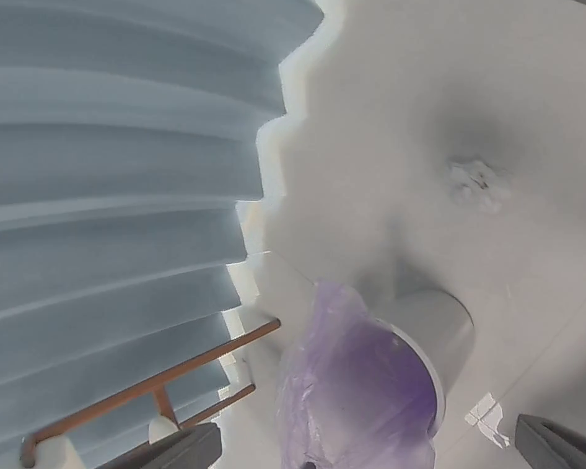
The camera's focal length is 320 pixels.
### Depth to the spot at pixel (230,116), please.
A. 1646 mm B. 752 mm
B. 752 mm

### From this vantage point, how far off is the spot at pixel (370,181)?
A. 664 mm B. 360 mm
A. 664 mm

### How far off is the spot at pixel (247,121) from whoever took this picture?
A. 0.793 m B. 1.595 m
A. 0.793 m

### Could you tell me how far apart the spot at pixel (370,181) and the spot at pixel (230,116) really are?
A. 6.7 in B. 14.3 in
B. 14.3 in

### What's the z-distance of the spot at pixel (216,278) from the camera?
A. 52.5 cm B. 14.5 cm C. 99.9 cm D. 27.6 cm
C. 99.9 cm

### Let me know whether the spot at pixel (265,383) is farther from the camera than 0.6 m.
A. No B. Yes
B. Yes

